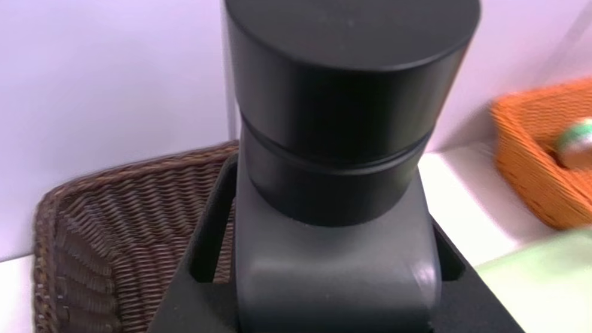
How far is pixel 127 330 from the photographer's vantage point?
346mm

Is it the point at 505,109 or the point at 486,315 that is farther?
the point at 505,109

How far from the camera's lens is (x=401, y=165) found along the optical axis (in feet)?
0.211

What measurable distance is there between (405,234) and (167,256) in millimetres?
370

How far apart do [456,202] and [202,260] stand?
463 mm

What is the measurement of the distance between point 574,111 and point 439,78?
2.034ft

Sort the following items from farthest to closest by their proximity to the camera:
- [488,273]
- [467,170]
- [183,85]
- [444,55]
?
1. [467,170]
2. [488,273]
3. [183,85]
4. [444,55]

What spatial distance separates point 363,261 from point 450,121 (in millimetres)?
474

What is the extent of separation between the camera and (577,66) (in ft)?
1.682

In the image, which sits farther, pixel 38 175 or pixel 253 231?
pixel 38 175

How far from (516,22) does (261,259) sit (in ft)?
1.441

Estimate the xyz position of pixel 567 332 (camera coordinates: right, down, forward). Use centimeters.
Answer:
(27.5, 16.8, 39.7)

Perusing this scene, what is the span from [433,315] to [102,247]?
1.232 ft

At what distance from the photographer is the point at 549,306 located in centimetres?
41.3

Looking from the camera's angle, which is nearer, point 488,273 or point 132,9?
point 132,9

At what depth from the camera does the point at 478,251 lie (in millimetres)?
451

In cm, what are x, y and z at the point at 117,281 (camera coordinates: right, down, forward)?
(-17.9, 11.5, 37.5)

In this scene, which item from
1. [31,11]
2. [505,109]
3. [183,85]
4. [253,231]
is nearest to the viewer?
[253,231]

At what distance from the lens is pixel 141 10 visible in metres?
0.262

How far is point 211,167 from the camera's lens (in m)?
0.376

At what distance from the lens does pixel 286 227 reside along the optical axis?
0.246ft

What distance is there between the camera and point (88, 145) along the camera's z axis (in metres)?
0.327

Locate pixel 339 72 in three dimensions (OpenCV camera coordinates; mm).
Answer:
(5, -11, 47)
